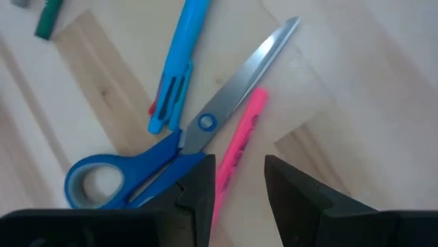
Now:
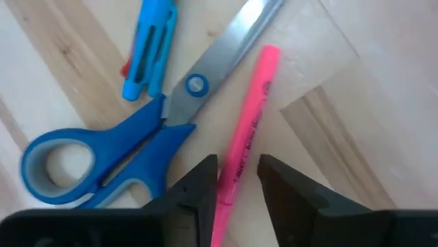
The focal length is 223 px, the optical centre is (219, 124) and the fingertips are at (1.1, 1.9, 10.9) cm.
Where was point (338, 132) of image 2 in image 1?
[321, 161]
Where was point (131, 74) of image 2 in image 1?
[155, 113]
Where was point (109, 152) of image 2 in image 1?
[135, 174]
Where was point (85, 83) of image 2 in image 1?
[118, 118]
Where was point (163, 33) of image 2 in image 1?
[182, 82]
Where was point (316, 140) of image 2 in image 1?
[303, 167]
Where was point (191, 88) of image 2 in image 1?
[202, 124]
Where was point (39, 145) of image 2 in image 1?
[79, 167]
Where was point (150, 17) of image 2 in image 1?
[172, 70]
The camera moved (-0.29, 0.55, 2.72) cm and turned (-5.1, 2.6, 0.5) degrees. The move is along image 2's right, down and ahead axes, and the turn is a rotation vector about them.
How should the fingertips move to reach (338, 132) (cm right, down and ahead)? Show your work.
Match in image 1: (321, 161)
Lens distortion: small
Corrected for the turn = (321, 161) rotated by (5.1, -2.6, -0.5) degrees = (308, 140)
Parallax in x = 308 − 338 = -30 px
Pixels from centre = 308 − 219 = 89 px
Depth = (focal length × move right − pixels from centre × move ahead) / parallax = (223 × (-0.29) − 89 × 2.72) / (-30) = (-64.67 − 242.08) / (-30) = -306.75 / (-30) = 10.2 cm
Right of the camera = (x − centre x) × depth / focal length = (338 − 219) × 10.2 / 223 = 5.4 cm
Down from the camera = (y − centre y) × depth / focal length = (132 − 124) × 10.2 / 223 = 0.4 cm
From the fingertips = (right, down, depth) − fingertips = (5.4, 0.4, 10.2) − (1.1, 1.9, 10.9) = (4.3, -1.5, -0.7) cm
Would closing now pinch that exact spot? maybe
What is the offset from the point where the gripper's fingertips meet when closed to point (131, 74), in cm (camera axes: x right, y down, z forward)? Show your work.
Match in image 1: (155, 113)
Lens distortion: small
Corrected for the turn = (155, 113) rotated by (5.1, -2.6, -0.5) degrees = (143, 93)
Parallax in y = 93 − 74 = 19 px
Pixels from centre = 93 − 124 = -31 px
Depth = (focal length × move down − pixels from centre × move ahead) / parallax = (223 × 0.55 − (-31) × 2.72) / 19 = (122.65 − (-84.32)) / 19 = 206.97 / 19 = 10.9 cm
Right of the camera = (x − centre x) × depth / focal length = (131 − 219) × 10.9 / 223 = -4.3 cm
Down from the camera = (y − centre y) × depth / focal length = (74 − 124) × 10.9 / 223 = -2.4 cm
From the fingertips = (right, down, depth) − fingertips = (-4.3, -2.4, 10.9) − (1.1, 1.9, 10.9) = (-5.4, -4.3, 0.0) cm
Would closing now pinch that exact spot? no
